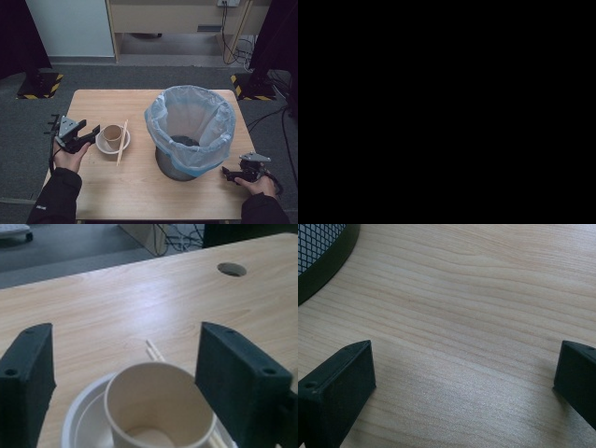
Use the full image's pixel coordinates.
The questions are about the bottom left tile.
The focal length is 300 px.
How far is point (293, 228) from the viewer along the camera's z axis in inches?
59.62

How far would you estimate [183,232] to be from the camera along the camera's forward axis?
2.09 m

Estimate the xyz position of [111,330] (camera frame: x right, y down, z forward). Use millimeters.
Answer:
(-49, -7, 381)

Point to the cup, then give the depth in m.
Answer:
[157, 421], 0.265 m

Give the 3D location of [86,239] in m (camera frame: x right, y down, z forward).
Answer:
(-0.427, -0.654, 1.942)

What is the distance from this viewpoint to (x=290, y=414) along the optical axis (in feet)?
0.25

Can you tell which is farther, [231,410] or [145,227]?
[145,227]

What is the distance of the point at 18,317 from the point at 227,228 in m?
1.42

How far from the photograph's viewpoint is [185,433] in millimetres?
249

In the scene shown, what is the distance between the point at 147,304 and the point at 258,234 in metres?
1.47

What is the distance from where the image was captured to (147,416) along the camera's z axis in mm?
262

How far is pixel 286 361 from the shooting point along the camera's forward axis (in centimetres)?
38.0

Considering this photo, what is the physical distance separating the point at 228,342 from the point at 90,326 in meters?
0.31

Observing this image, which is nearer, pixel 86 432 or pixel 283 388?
pixel 283 388

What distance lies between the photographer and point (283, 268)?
57.3 centimetres

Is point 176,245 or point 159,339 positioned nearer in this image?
point 159,339

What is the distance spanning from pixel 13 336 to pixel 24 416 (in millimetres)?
313

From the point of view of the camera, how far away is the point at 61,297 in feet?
1.38
